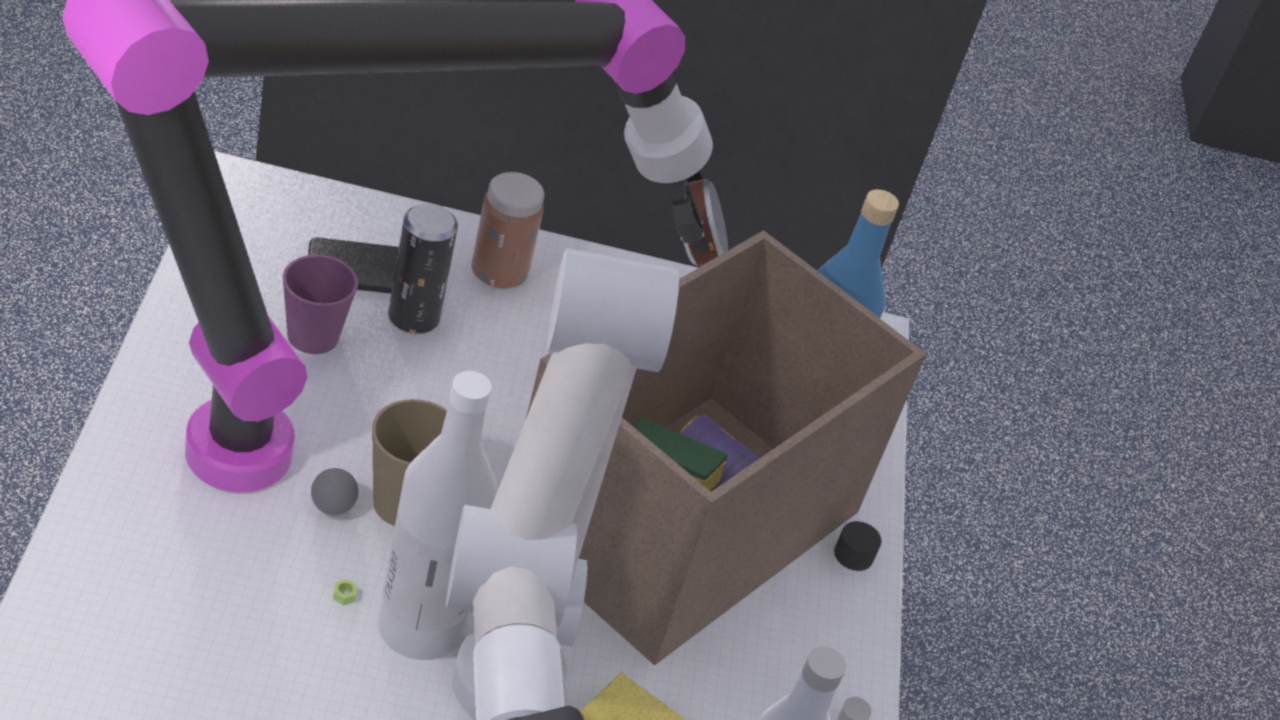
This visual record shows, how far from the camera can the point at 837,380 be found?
1.855 meters

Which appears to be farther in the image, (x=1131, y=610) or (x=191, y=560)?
(x=1131, y=610)

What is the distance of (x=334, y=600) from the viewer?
1714mm

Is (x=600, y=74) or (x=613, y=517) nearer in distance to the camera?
(x=613, y=517)

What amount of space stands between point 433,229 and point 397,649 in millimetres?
425

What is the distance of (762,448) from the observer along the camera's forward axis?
1955mm

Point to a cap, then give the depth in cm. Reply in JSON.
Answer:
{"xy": [857, 546], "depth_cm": 185.2}

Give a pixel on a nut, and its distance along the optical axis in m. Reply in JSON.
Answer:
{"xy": [345, 597], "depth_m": 1.706}

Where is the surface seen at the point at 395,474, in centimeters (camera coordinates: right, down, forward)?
(-21.5, 10.1, 172.9)

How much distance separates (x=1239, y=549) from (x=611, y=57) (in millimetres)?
1712

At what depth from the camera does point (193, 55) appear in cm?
139.6

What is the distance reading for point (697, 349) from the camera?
188.7 centimetres

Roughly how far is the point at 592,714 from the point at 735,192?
0.931m

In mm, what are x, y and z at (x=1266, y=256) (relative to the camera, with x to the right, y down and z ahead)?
(1154, -191, 3614)

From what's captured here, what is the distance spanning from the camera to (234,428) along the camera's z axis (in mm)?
1745

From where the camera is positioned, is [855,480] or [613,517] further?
[855,480]

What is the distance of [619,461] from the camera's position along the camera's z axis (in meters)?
1.649

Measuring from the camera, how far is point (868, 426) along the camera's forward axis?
1777 millimetres

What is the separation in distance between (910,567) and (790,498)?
3.869ft
